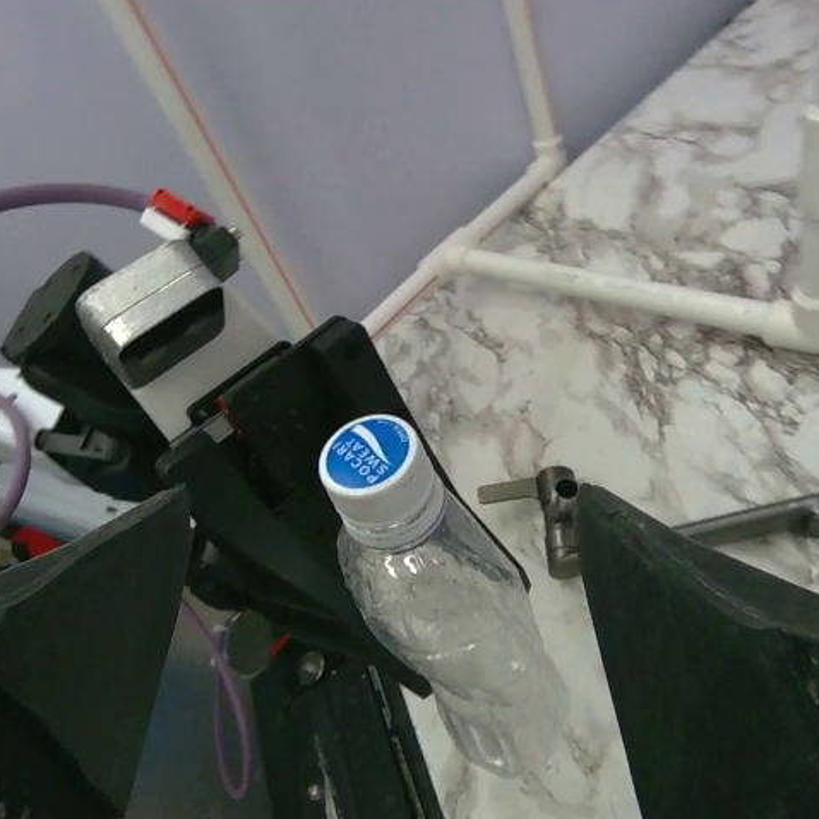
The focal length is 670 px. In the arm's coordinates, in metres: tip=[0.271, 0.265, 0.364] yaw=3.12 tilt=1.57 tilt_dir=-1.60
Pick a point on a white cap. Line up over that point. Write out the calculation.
White cap: at (377, 475)
Going straight down, the gripper lands at: (762, 782)
Gap right in the image ~ -0.013 m
Gap up in the image ~ 0.022 m
Image right, in the arm's axes = (cos(yaw), sin(yaw)) = (cos(3.12), sin(3.12)) = (-1.000, 0.022)
Image up, in the arm's axes = (-sin(yaw), cos(yaw)) = (-0.022, -1.000)
Move = gap right * image right + gap up * image up = -0.013 * (-1.000, 0.022) + 0.022 * (-0.022, -1.000) = (0.013, -0.022) m
New position = tip + move = (0.271, 0.265) + (0.013, -0.022) = (0.284, 0.243) m
Length of the move = sqrt(0.013**2 + (-0.022)**2) = 0.026 m
Lined up before moving (within 0.02 m)? 0.026 >= 0.02, so no
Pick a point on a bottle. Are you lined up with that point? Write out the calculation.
Bottle: at (439, 591)
Going straight down, the gripper lands at: (762, 782)
Gap right in the image ~ -0.022 m
Gap up in the image ~ 0.007 m
Image right, in the arm's axes = (cos(yaw), sin(yaw)) = (cos(3.12), sin(3.12)) = (-1.000, 0.022)
Image up, in the arm's axes = (-sin(yaw), cos(yaw)) = (-0.022, -1.000)
Move = gap right * image right + gap up * image up = -0.022 * (-1.000, 0.022) + 0.007 * (-0.022, -1.000) = (0.022, -0.007) m
New position = tip + move = (0.271, 0.265) + (0.022, -0.007) = (0.293, 0.258) m
Length of the move = sqrt(0.022**2 + (-0.007)**2) = 0.023 m
Lined up (within 0.02 m)? 0.023 >= 0.02, so no
